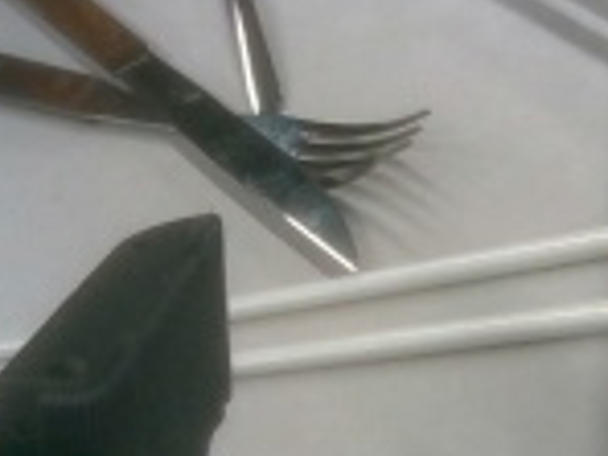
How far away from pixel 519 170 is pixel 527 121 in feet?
0.054

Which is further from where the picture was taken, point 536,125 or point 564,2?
point 564,2

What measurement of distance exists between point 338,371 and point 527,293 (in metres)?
0.046

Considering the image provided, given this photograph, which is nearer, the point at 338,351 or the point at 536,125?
the point at 338,351

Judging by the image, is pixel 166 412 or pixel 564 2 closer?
pixel 166 412

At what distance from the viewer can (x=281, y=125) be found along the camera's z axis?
247 millimetres

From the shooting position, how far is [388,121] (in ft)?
0.790

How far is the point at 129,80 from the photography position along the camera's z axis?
10.50 inches

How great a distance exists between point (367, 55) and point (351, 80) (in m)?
0.010

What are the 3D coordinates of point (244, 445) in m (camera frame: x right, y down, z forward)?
(-0.012, 0.047, 0.197)

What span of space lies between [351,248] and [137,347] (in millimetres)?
143

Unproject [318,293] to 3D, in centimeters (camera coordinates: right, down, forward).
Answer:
(0.4, 1.5, 21.3)

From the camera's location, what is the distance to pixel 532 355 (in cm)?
19.1

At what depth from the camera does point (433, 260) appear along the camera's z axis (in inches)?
8.33

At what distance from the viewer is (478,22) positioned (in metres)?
0.254

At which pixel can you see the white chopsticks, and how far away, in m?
(532, 322), 0.192 m

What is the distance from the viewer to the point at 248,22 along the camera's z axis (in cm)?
27.0

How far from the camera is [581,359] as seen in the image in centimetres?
18.8
